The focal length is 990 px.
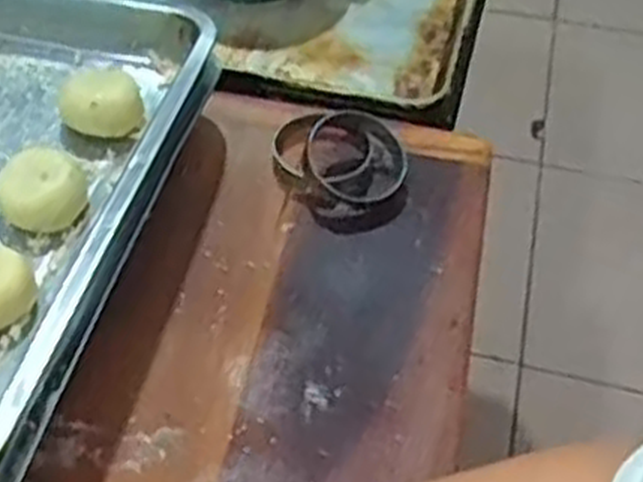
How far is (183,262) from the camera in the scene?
0.616 m

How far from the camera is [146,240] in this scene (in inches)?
24.20

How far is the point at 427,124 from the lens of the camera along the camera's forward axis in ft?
2.304

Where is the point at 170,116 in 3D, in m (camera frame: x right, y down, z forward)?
(-0.089, -0.074, 0.578)

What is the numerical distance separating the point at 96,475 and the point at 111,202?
0.147 meters

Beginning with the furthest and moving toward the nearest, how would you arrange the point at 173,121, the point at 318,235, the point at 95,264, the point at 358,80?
the point at 358,80 → the point at 318,235 → the point at 173,121 → the point at 95,264

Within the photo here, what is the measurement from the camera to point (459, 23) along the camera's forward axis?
794 millimetres

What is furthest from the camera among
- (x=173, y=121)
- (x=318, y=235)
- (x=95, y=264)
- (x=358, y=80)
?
(x=358, y=80)

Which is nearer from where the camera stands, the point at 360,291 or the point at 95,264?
the point at 95,264

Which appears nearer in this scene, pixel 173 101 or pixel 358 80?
pixel 173 101

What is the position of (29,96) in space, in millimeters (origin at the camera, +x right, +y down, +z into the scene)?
(-197, -98, 652)

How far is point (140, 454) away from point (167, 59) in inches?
11.05

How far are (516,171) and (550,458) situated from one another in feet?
3.894

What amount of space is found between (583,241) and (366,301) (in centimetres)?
98.1

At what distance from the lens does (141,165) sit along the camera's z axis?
0.544 m

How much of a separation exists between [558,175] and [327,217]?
942 mm

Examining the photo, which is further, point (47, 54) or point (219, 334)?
point (47, 54)

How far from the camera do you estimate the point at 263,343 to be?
58.0 cm

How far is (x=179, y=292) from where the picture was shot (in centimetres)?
60.2

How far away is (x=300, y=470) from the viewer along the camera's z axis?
1.732 feet

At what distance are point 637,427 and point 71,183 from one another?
930 millimetres

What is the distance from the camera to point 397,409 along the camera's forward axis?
0.552 metres

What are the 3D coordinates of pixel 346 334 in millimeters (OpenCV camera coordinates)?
(14, 55, 586)
